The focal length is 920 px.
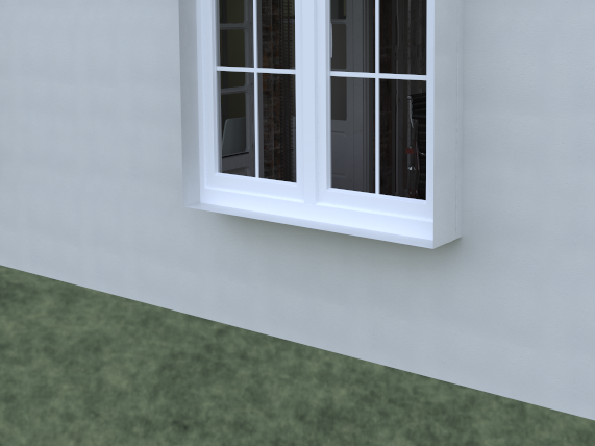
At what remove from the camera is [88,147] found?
5694 millimetres

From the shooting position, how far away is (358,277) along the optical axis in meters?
4.60

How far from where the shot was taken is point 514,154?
3950 mm

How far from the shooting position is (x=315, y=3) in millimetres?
4286

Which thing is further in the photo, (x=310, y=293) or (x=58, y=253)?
(x=58, y=253)

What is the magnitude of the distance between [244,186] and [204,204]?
27 centimetres

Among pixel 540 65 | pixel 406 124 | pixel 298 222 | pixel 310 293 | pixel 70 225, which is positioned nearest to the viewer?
pixel 540 65

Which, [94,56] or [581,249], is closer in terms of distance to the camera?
[581,249]

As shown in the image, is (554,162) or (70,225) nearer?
(554,162)

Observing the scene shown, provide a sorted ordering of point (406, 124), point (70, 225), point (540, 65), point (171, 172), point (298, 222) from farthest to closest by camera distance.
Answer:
1. point (406, 124)
2. point (70, 225)
3. point (171, 172)
4. point (298, 222)
5. point (540, 65)

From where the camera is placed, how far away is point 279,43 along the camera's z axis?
6.45 metres

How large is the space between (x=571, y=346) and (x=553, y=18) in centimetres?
139

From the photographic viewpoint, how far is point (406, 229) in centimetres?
420

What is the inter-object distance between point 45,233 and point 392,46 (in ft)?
10.4

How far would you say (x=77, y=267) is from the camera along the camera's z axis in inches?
234

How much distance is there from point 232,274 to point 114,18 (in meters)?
1.66

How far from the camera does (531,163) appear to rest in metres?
3.90

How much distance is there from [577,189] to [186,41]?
2.13 metres

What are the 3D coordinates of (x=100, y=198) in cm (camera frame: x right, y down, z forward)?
(-120, -15, 570)

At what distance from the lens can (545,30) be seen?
375cm

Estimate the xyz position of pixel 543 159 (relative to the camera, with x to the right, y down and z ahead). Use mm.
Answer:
(1042, -263, 3870)

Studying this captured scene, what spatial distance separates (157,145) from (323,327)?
1441 mm

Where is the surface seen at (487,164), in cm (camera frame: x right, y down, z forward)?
(84, -26, 404)
